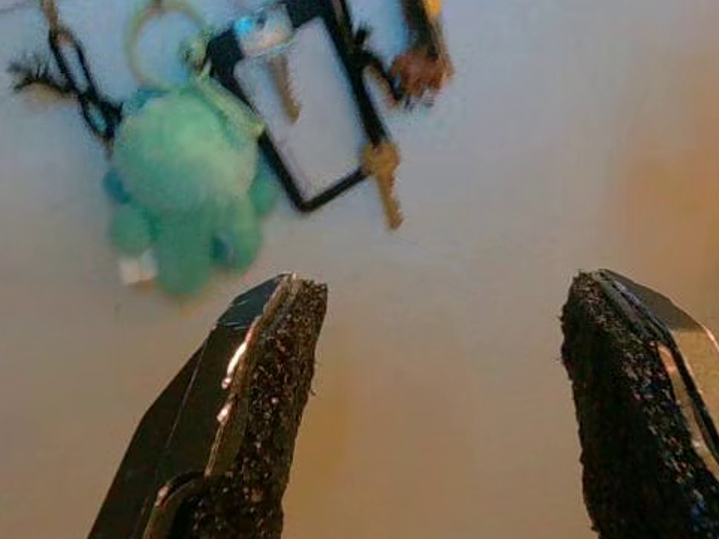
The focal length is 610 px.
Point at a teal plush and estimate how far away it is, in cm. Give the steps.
Location: (189, 184)
Endpoints: (168, 93), (207, 280)
Size in the image = √((207 - 168)² + (280 - 93)²) = 191 px
Physical size ≈ 9.8 cm
Depth = focal length × physical size / size in the image = 610 × 9.8 / 191 = 31.3 cm
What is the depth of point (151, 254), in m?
0.310
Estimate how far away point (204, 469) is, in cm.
6.7
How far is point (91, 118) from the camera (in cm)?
28.2
